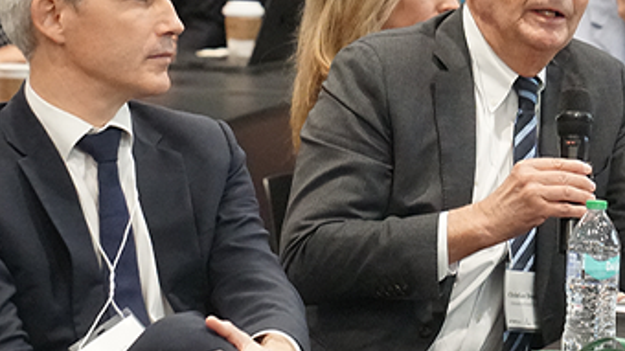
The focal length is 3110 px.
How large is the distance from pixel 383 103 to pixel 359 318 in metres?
0.39

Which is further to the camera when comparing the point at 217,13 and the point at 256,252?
the point at 217,13

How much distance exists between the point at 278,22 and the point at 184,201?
24.1 feet

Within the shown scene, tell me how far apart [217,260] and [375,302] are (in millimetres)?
440

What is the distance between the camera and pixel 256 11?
1311cm

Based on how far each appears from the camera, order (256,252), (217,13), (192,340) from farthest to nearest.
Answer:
(217,13), (256,252), (192,340)

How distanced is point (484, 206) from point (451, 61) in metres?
0.60

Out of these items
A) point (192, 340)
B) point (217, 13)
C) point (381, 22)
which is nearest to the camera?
point (192, 340)

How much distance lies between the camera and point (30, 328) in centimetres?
428

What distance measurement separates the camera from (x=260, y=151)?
9.46 m

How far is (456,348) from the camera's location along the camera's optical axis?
5.04 m

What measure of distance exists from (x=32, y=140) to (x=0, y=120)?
0.24 feet

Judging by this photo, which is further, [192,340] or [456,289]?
[456,289]

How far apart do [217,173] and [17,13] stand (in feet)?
1.37

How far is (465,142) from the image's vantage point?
5.17 meters

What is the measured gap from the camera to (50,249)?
14.1 ft

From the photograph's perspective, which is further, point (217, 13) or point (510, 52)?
point (217, 13)

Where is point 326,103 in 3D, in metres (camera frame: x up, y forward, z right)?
(0.12, 5.25, 0.02)

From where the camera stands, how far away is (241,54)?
13.0 metres

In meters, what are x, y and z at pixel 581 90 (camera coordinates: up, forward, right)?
(0.14, 5.15, 0.45)

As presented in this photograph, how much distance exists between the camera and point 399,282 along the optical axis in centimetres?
484

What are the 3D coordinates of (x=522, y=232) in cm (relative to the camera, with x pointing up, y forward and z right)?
(-9, 475, 32)

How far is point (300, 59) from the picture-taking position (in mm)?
6306
